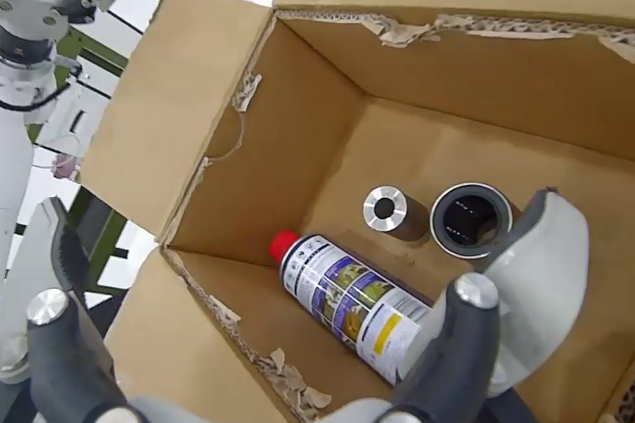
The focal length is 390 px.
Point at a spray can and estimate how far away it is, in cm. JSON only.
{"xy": [353, 302], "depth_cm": 29.0}
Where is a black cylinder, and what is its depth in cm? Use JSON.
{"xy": [468, 222], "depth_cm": 28.5}
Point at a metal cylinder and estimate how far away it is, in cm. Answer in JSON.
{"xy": [388, 214], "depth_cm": 32.5}
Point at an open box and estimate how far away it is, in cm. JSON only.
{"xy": [498, 103], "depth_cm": 27.2}
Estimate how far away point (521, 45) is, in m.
0.188
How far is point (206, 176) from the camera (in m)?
0.335
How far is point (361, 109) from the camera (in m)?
0.421
